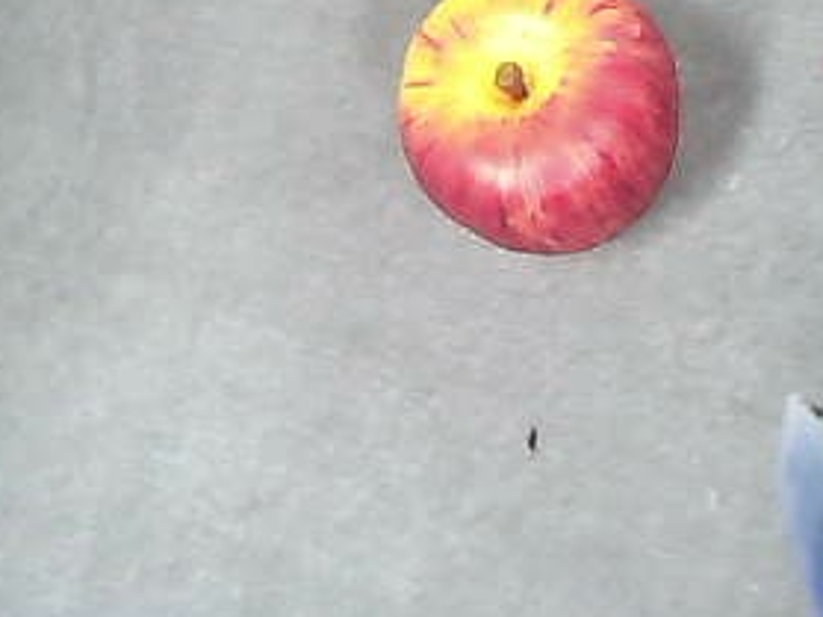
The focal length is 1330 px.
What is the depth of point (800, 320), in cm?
34.5
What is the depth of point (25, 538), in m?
0.38
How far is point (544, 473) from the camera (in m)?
0.35
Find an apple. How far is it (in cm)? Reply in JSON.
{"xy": [541, 104], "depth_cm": 32.0}
